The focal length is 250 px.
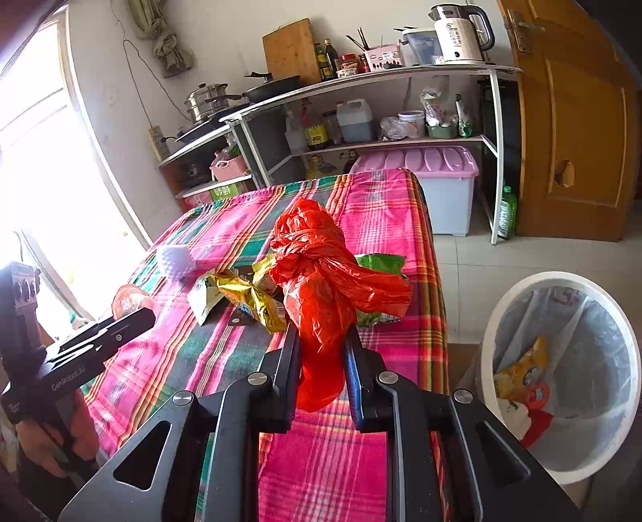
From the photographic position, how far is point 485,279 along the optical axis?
0.767 meters

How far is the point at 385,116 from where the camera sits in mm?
1032

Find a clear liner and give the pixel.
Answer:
(562, 378)

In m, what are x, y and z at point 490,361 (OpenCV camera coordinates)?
(0.152, 0.081, 0.170)

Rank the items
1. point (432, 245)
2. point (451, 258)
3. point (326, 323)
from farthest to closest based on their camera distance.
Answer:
point (451, 258)
point (432, 245)
point (326, 323)

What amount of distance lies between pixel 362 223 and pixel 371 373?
0.828ft

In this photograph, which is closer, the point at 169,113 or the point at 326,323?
the point at 326,323

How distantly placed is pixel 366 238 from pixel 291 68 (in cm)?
120.7

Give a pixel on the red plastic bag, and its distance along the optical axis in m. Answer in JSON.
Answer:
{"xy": [321, 281], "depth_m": 0.116}

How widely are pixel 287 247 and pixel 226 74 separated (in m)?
1.644

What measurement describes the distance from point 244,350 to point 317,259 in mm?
136

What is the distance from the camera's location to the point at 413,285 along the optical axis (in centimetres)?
21.3

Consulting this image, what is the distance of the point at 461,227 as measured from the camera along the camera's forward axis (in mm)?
916

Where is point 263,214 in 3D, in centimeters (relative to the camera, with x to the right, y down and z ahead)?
(-10.2, -10.1, 43.2)

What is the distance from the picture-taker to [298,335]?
0.108m

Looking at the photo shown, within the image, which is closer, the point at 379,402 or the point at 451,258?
the point at 379,402

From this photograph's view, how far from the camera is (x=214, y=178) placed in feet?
3.857

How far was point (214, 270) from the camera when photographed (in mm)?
336

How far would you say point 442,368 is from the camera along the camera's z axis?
0.502 feet
